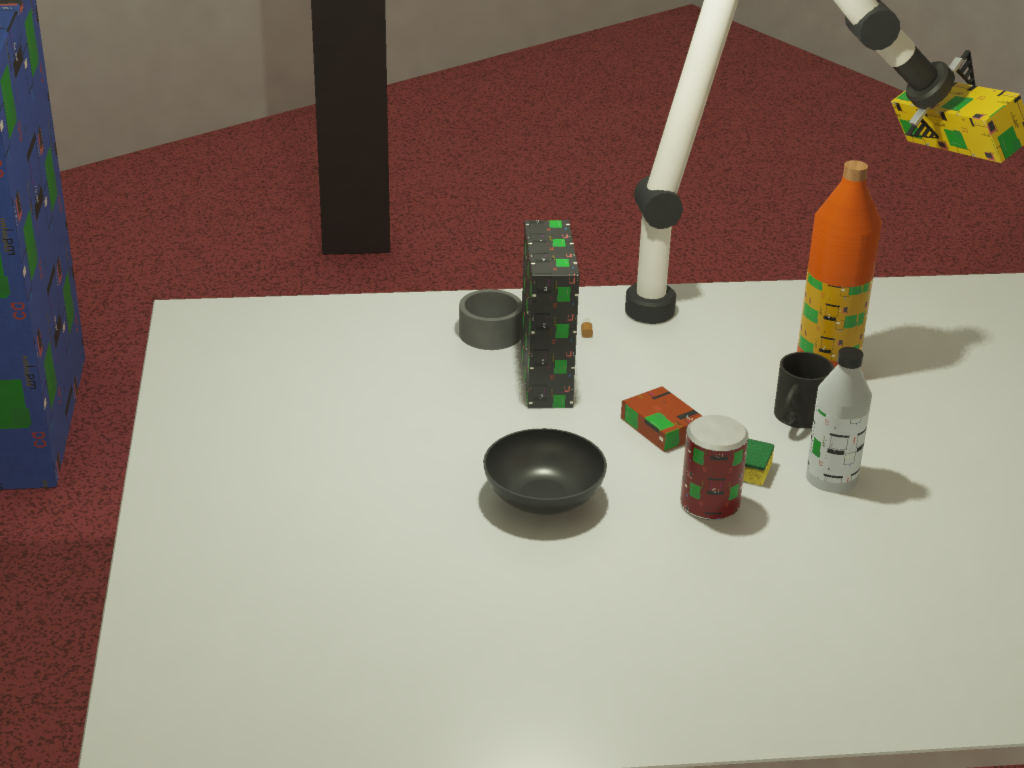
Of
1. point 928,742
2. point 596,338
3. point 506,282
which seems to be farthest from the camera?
point 506,282

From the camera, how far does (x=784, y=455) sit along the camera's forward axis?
2115 mm

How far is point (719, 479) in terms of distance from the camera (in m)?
1.957

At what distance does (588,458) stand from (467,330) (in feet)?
1.173

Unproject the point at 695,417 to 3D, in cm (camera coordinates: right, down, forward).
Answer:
(23.8, 4.4, 213.2)

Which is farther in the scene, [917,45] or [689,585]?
[917,45]

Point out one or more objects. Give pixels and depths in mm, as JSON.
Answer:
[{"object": "box", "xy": [970, 121], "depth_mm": 2255}]

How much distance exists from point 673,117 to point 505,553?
0.685 metres

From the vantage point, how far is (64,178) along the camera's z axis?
4.286 meters

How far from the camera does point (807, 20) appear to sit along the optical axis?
513.4 centimetres

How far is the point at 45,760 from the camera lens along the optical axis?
254.4cm

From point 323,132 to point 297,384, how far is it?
5.467 feet

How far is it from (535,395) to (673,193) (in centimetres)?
35.8

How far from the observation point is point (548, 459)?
206.7 cm

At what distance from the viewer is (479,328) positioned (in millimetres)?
2303

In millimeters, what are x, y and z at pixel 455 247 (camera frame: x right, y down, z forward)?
(-138, -333, 4008)

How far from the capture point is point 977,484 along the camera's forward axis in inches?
81.49

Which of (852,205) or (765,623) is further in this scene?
(852,205)
